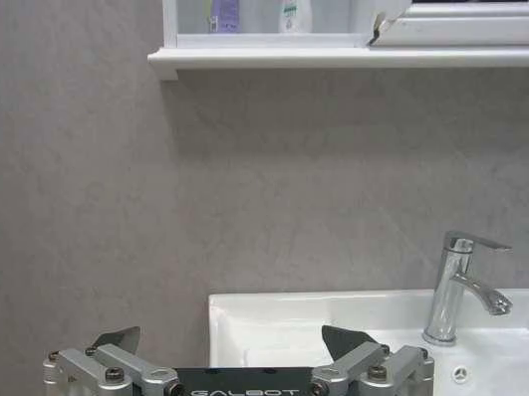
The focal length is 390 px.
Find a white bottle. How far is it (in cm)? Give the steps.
Position in the image: (295, 19)
Edge pixels: (280, 16), (312, 16)
Size in the image = 312 - 280 = 32 px
Real size ~ 4.4 cm
Distance = focal length * real size / size in the image = 390 * 4.4 / 32 = 53.6 cm
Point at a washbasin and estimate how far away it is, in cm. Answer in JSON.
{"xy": [257, 328], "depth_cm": 67.6}
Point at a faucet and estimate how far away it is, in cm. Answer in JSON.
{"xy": [454, 279], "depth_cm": 62.0}
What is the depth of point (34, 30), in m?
0.611
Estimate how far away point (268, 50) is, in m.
0.515
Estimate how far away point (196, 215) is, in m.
0.682
